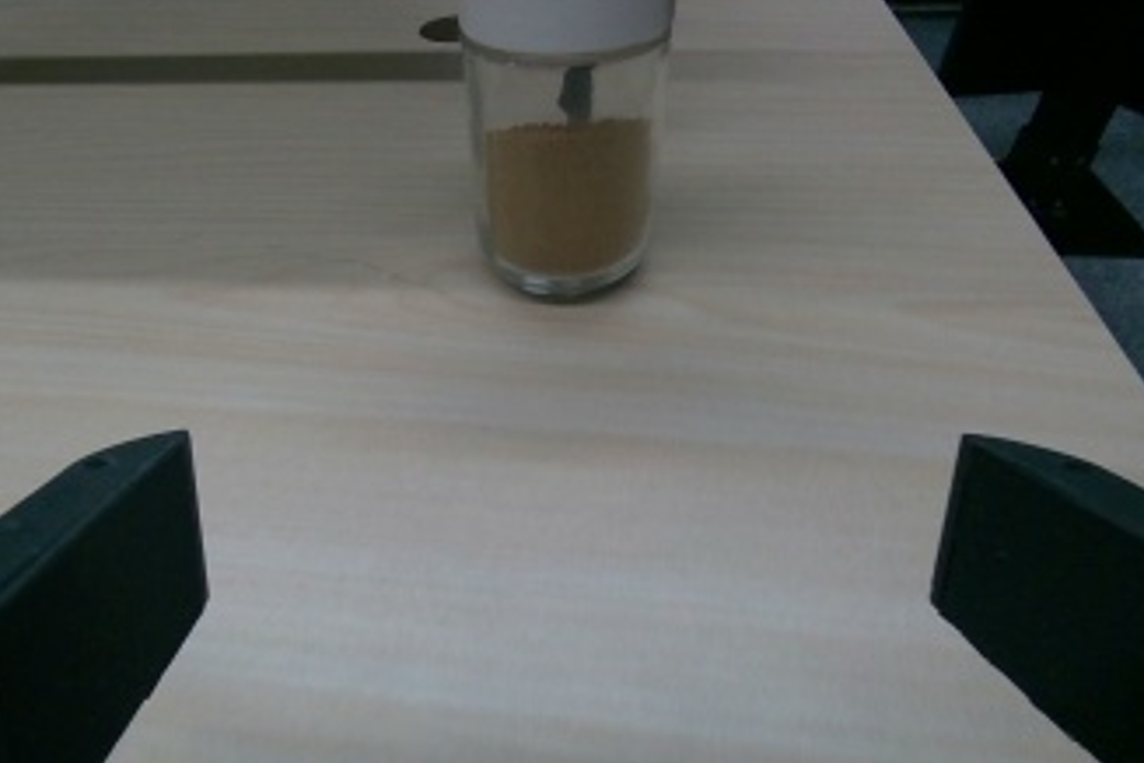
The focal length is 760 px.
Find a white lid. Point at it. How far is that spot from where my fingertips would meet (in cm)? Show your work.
Where the fingertips would meet: pixel (555, 460), depth ≈ 11.2 cm
White lid: pixel (554, 26), depth ≈ 18.4 cm
Forward = object depth − fingertip depth = 18.4 − 11.2 = 7.2 cm
Right of the fingertips ≈ 0.6 cm
Down from the fingertips ≈ -10.0 cm
Straight-line distance = √(forward² + right² + down²) = √(7.2² + 0.6² + (-10.0)²) = 12.3 cm
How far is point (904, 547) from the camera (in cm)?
16.6
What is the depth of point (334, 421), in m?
0.205
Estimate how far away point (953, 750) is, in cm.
13.5
